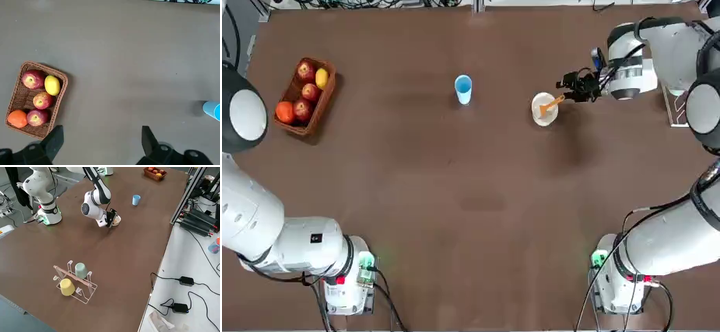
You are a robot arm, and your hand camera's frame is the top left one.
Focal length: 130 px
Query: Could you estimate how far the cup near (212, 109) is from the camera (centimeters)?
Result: approx. 52.4 centimeters
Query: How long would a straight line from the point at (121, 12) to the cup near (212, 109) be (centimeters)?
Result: approx. 54.6 centimeters
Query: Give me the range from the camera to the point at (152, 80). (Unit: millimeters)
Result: approx. 590 millimeters
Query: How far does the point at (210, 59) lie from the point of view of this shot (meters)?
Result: approx. 0.581 meters
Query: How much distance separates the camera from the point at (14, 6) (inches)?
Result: approx. 22.3 inches
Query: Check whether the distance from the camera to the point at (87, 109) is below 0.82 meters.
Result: yes
